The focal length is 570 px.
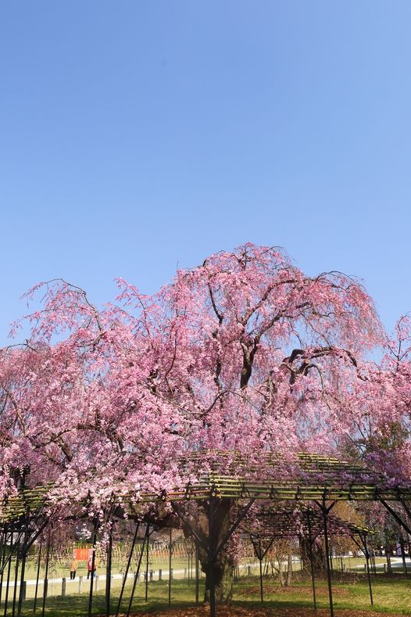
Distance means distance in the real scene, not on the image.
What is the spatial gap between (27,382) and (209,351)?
571 centimetres

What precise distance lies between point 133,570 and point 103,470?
32427 millimetres

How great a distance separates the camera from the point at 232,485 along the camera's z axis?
12.2 metres

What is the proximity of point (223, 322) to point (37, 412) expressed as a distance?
648 centimetres

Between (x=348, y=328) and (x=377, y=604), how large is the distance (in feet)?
37.2

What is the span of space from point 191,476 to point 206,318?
6093 mm

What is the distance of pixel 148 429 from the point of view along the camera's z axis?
15.2m

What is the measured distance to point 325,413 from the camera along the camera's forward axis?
60.5 feet

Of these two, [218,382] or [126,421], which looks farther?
[218,382]

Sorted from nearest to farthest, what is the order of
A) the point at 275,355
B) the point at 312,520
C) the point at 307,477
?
the point at 307,477 → the point at 275,355 → the point at 312,520

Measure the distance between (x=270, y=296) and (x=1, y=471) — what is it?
32.5 feet

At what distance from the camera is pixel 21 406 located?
17.4 metres

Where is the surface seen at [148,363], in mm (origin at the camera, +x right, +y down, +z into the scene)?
(-1688, 1614, 16873)

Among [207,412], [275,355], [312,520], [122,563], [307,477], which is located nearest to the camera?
[307,477]

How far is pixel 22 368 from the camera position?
17783mm

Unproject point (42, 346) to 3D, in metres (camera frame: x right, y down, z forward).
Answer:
(-4.99, 1.18, 17.56)

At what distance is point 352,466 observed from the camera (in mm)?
15701

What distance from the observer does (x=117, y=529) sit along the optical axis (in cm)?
2388

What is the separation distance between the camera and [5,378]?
1816cm

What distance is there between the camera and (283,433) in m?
15.8

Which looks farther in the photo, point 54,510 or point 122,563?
point 122,563

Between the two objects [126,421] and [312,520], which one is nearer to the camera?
[126,421]

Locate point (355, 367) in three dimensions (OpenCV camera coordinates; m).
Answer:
(4.96, 1.95, 18.95)
